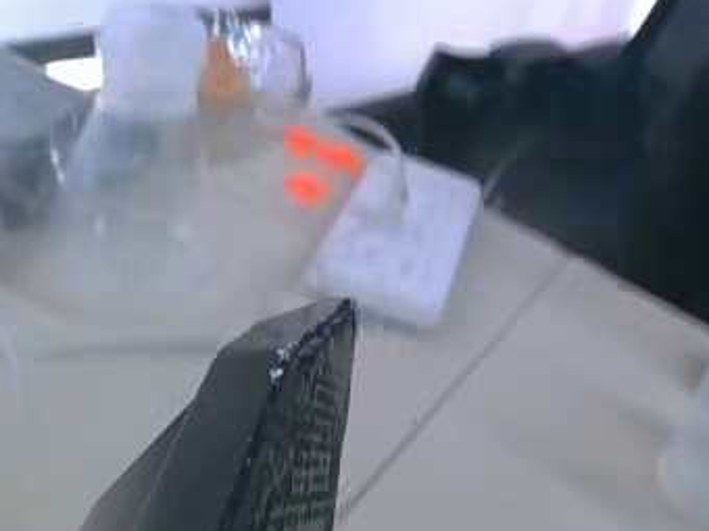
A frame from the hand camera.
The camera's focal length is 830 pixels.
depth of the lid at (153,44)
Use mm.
436 mm.
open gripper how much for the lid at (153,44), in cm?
5.2 cm.
